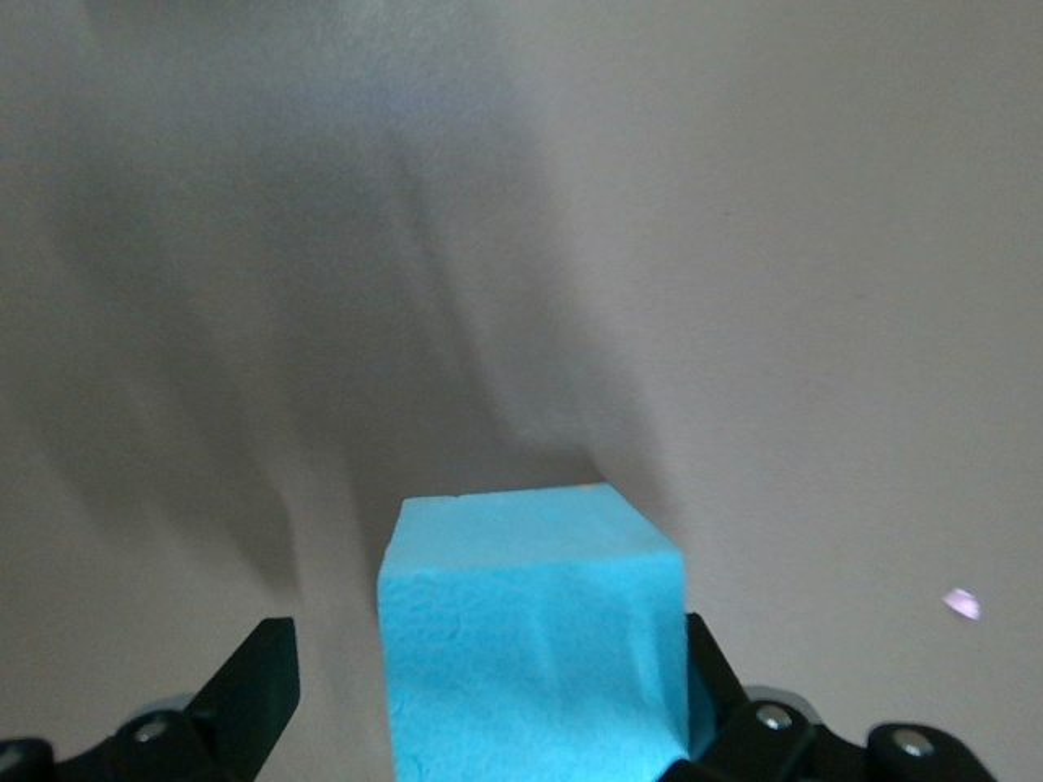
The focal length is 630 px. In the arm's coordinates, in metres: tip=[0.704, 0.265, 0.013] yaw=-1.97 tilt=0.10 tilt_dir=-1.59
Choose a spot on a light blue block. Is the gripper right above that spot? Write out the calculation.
Light blue block: pixel (532, 637)
Where the gripper would land: (483, 623)
Offset right in the image: about 0.007 m
Offset up in the image: about 0.019 m (measured in the arm's xy plane; from this camera angle, the point appears below the landing spot)
Image right, in the arm's axes = (cos(yaw), sin(yaw)) = (cos(-1.97), sin(-1.97)) = (-0.389, -0.921)
Image up, in the arm's axes = (-sin(yaw), cos(yaw)) = (0.921, -0.389)
Move = offset right * image right + offset up * image up = 0.007 * (-0.389, -0.921) + 0.019 * (0.921, -0.389) = (0.015, -0.014) m
Goal = tip + move = (0.704, 0.265) + (0.015, -0.014) = (0.719, 0.251) m
Length of the move = sqrt(0.015^2 + (-0.014)^2) = 0.021 m
Lined up (within 0.02 m)? 0.021 >= 0.02, so no
